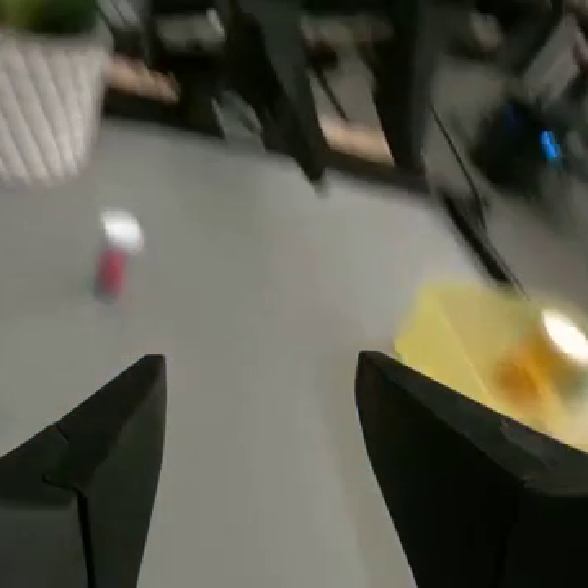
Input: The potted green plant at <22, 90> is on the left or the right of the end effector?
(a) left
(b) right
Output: (a) left
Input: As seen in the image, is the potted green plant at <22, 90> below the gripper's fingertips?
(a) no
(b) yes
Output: (a) no
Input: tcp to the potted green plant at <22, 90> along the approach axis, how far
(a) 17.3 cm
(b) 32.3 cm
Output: (b) 32.3 cm
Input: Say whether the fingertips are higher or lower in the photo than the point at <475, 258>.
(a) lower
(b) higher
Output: (a) lower
